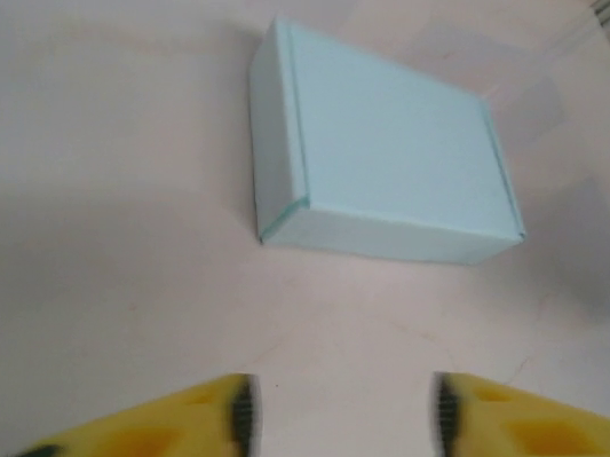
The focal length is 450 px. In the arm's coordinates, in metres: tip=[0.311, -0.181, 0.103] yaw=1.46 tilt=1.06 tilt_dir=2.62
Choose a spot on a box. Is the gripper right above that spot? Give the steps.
Box: at (379, 163)
Going straight down, the gripper lands at: (194, 424)
Error right in the image ≈ 0.060 m
Error up in the image ≈ 0.114 m
Image right, in the arm's axes = (cos(yaw), sin(yaw)) = (cos(1.46), sin(1.46)) = (0.111, 0.994)
Image up, in the arm's axes = (-sin(yaw), cos(yaw)) = (-0.994, 0.111)
Move = error right × image right + error up × image up = 0.060 × (0.111, 0.994) + 0.114 × (-0.994, 0.111) = (-0.107, 0.072) m
New position = tip + move = (0.311, -0.181) + (-0.107, 0.072) = (0.204, -0.109) m
Distance to move = √((-0.107)² + 0.072²) = 0.129 m
Lined up (within 0.02 m)? 0.129 ≥ 0.02, so no
